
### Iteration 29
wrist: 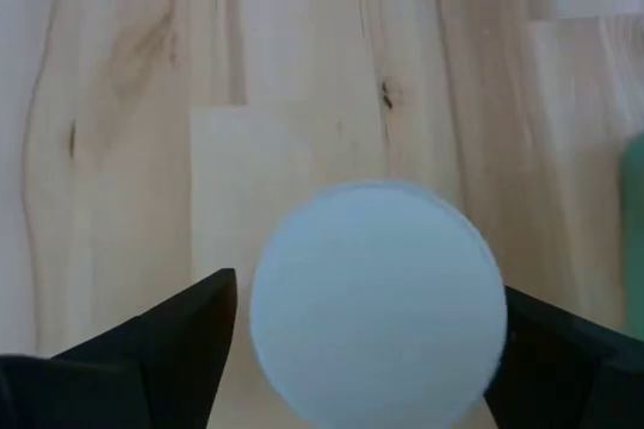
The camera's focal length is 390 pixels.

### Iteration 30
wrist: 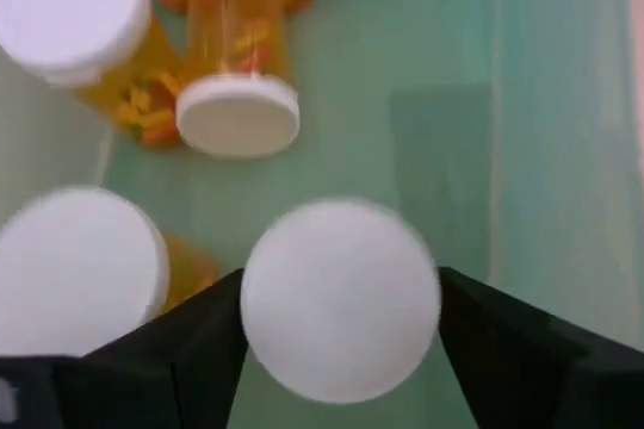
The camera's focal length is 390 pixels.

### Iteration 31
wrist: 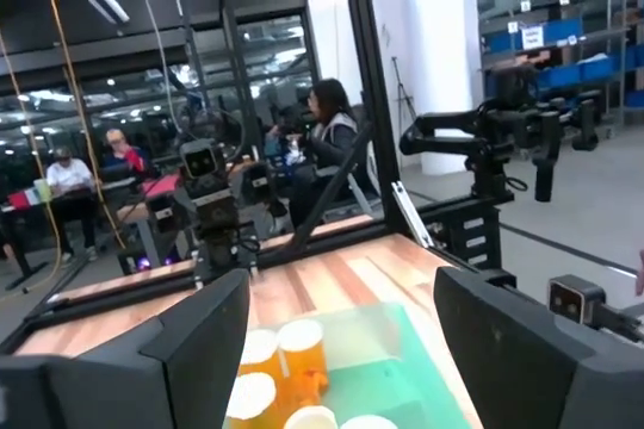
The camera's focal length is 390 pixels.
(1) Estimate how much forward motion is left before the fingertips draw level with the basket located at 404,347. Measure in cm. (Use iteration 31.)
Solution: 25.0 cm or so.
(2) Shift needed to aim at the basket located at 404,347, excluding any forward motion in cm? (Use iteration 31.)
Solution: Slide 9.0 cm to the right and 21.9 cm down.
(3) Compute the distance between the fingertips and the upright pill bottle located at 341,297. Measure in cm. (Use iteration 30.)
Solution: 2.7 cm, roughly.
